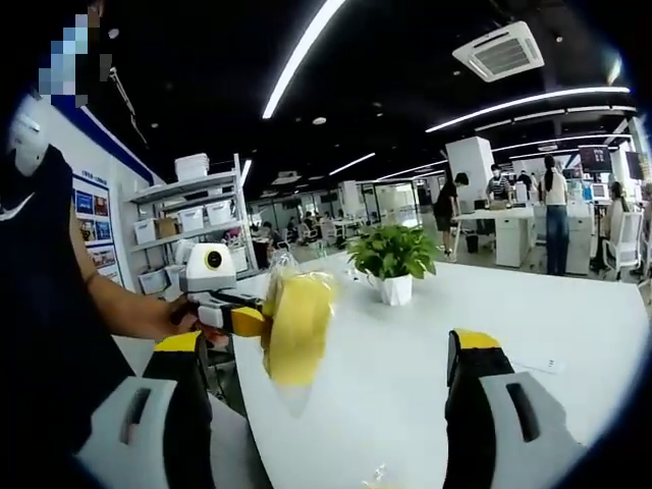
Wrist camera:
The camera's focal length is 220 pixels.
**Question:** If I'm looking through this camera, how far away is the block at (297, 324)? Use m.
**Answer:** Roughly 0.13 meters.

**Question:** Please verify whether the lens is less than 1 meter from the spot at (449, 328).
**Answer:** Yes.

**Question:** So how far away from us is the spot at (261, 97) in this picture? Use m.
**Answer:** Around 2.20 meters.

